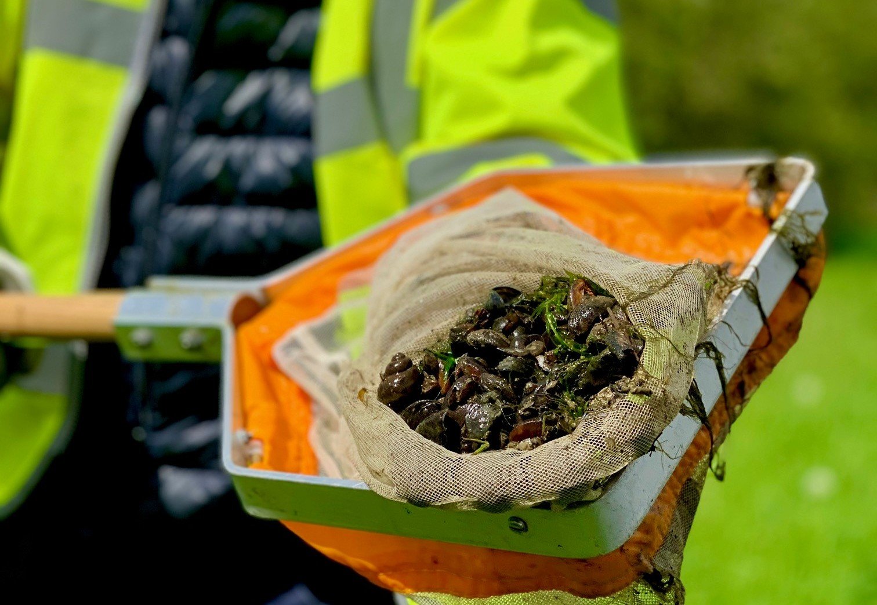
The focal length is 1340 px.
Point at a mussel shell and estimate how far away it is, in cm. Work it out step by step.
Position in the image: (479, 416)
Edges: (464, 437), (494, 396)
Apparent span = sqrt((494 - 464)**2 + (437 - 396)**2) = 51 px
Actual span ~ 2.2 cm
Depth = focal length * actual span / apparent span = 1340 * 2.2 / 51 = 57.8 cm
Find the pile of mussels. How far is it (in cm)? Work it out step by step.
Position in the image: (517, 367)
Edges: (401, 415), (630, 323)
Apparent span = sqrt((630 - 401)**2 + (415 - 323)**2) = 247 px
Actual span ~ 11.1 cm
Depth = focal length * actual span / apparent span = 1340 * 11.1 / 247 = 60.2 cm
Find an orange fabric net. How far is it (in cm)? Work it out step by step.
Position in the image: (618, 230)
Edges: (285, 524), (767, 230)
Apparent span = sqrt((767 - 285)**2 + (524 - 230)**2) = 565 px
Actual span ~ 31.1 cm
Depth = focal length * actual span / apparent span = 1340 * 31.1 / 565 = 73.8 cm
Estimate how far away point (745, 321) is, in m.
0.631
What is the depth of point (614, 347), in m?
0.580
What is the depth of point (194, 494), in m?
1.026
